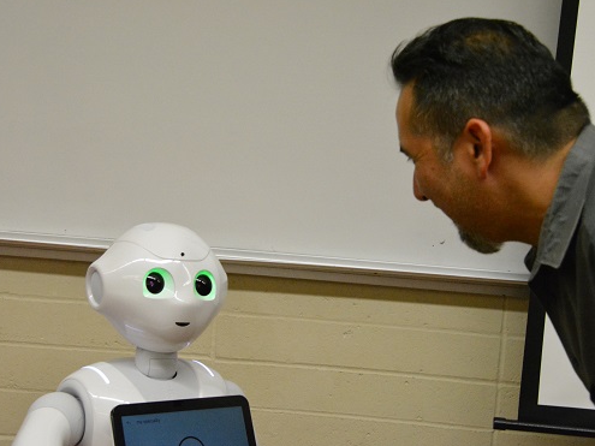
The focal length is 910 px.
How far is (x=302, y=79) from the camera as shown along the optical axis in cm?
228

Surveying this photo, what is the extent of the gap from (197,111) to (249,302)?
50cm

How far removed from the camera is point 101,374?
60.6 inches

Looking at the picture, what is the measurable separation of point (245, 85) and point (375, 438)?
3.09ft

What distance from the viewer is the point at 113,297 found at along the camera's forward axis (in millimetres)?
1517

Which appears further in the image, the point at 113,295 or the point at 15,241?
the point at 15,241

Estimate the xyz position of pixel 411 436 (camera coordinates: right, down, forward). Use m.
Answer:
(0.29, 0.54, 2.28)

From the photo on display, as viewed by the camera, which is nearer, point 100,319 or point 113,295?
point 113,295

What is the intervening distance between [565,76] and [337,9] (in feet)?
3.34

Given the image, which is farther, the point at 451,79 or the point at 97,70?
the point at 97,70

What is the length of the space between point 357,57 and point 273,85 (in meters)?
0.22

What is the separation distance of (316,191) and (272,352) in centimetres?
42

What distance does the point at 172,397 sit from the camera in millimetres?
1549

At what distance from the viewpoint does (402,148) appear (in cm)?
146

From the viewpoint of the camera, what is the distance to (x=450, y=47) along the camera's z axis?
4.50 feet

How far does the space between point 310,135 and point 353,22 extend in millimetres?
301

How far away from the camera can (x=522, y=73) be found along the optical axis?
1.32 meters

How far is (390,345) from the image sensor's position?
7.48ft

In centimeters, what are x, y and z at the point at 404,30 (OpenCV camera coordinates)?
(27, -48, 228)

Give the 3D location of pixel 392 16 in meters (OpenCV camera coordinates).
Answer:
(0.24, -0.52, 2.28)

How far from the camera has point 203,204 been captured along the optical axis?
2.28 metres
